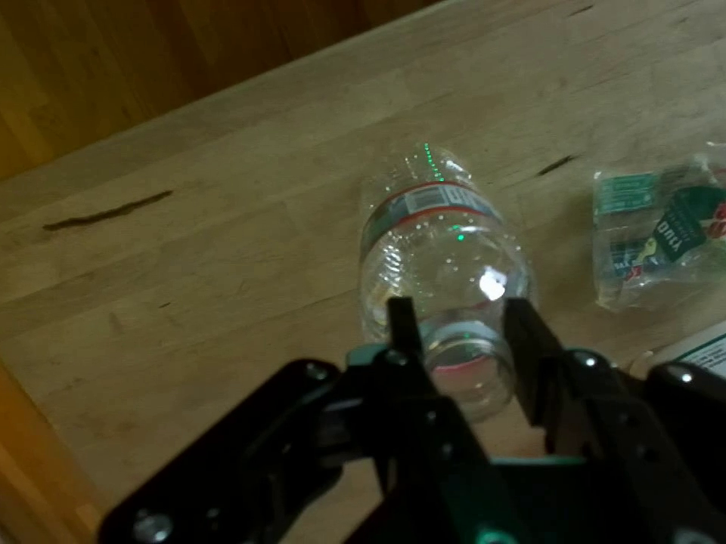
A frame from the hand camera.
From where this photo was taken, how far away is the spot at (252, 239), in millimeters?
Around 336 mm
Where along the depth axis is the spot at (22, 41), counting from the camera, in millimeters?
Around 1113 mm
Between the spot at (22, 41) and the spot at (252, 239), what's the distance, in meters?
Around 1.09 m
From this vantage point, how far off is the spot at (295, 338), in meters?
Around 0.36 m
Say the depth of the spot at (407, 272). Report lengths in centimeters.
Around 18 cm
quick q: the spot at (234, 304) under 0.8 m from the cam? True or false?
True
